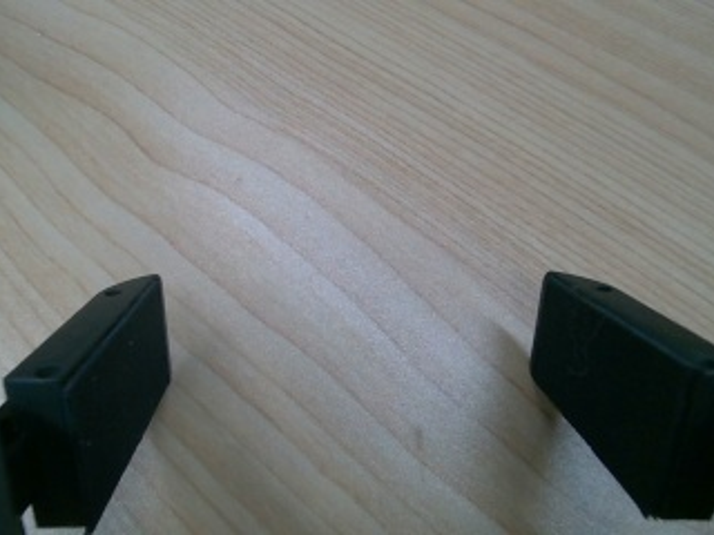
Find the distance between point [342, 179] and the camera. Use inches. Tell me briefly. From the lens, point [342, 179] is about 5.1 in away.
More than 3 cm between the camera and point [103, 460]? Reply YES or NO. YES
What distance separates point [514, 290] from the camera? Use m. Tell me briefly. Point [514, 290] is at a depth of 0.117 m.
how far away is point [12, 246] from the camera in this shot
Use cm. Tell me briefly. The range from the camera to point [12, 246] is 11.0 cm.
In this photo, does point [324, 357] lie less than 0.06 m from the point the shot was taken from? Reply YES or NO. NO
